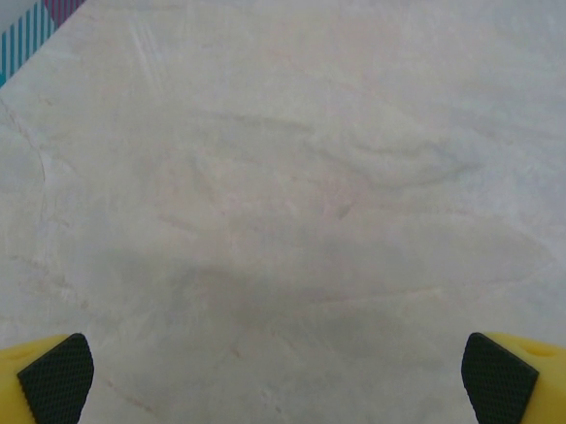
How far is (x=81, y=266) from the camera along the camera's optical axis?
18.8 centimetres

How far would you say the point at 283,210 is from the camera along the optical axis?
0.203 metres

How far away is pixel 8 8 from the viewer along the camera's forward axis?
32.6 centimetres

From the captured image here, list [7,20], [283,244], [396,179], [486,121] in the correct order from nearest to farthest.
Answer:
[283,244] < [396,179] < [486,121] < [7,20]

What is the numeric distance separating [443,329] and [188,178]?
0.495ft

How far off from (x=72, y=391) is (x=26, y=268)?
0.435 ft

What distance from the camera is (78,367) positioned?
8.7 centimetres

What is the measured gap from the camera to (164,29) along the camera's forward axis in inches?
12.04

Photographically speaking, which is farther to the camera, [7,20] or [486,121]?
[7,20]

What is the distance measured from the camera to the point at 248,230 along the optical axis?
197mm

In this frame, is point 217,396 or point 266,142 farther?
point 266,142

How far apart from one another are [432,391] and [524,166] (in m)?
0.139

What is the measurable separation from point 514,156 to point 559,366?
0.179 meters

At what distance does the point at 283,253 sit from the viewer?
0.621ft

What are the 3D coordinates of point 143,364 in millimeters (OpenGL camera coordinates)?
(-60, -65, -161)

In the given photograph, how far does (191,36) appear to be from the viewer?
298 mm

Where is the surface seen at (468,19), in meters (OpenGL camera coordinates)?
(0.146, 0.151, -0.301)

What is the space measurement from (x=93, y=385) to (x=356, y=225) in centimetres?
14.1

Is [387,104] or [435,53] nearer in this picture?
[387,104]

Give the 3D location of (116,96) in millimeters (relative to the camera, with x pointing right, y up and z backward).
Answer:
(-116, 80, -260)

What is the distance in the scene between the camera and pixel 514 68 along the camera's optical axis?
10.47 inches

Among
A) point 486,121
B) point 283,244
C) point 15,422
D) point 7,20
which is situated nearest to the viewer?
point 15,422

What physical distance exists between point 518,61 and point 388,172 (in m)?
0.146
